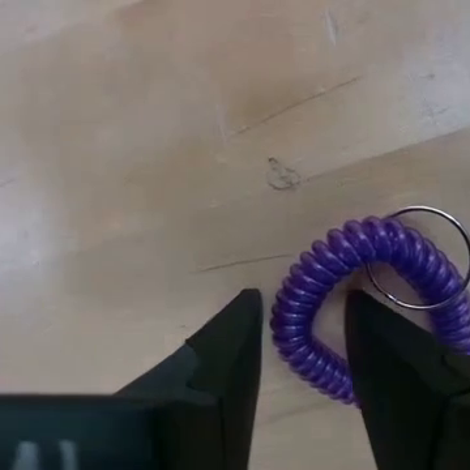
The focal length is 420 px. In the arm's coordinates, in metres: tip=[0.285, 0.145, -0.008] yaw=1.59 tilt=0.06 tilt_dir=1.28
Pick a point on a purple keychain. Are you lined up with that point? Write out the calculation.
Purple keychain: at (298, 298)
Going straight down, the gripper lands at: (311, 313)
Error right in the image: about -0.006 m
Error up in the image: about 0.013 m
Image right, in the arm's axes = (cos(yaw), sin(yaw)) = (cos(1.59), sin(1.59)) = (-0.019, 1.000)
Image up, in the arm's axes = (-sin(yaw), cos(yaw)) = (-1.000, -0.019)
Move = error right * image right + error up * image up = -0.006 * (-0.019, 1.000) + 0.013 * (-1.000, -0.019) = (-0.013, -0.006) m
Goal = tip + move = (0.285, 0.145) + (-0.013, -0.006) = (0.272, 0.139) m
Length of the move = sqrt((-0.013)^2 + (-0.006)^2) = 0.014 m
Lined up (within 0.02 m)? 0.014 < 0.02, so yes
